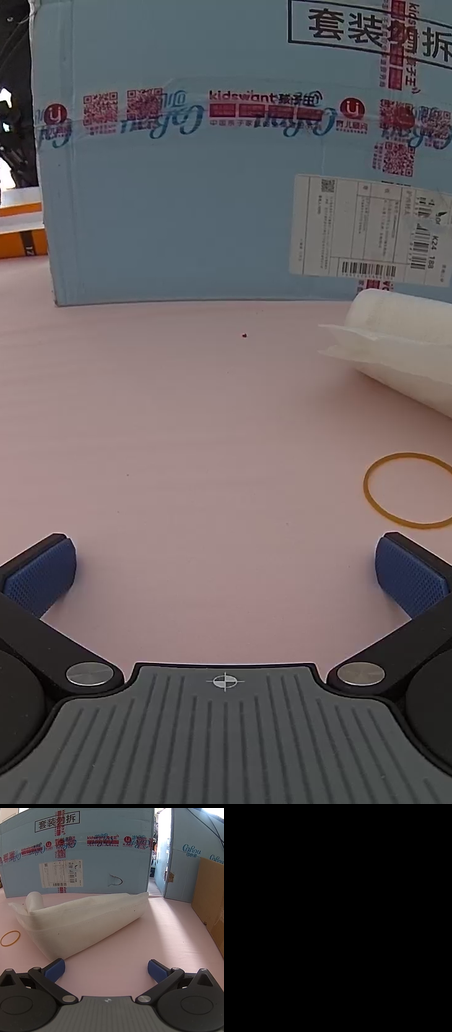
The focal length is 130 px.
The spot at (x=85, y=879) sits 32.0 centimetres from the camera.
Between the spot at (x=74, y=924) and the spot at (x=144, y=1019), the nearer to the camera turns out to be the spot at (x=144, y=1019).
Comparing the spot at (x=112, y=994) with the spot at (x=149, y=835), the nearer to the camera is the spot at (x=112, y=994).
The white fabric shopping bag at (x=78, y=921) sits 13.1 centimetres from the camera.
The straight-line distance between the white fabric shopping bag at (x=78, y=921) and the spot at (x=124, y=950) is 7.6 centimetres.
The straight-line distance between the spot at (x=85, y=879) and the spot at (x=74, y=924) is 22.2 centimetres.
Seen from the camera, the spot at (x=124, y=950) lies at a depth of 17.2 centimetres.
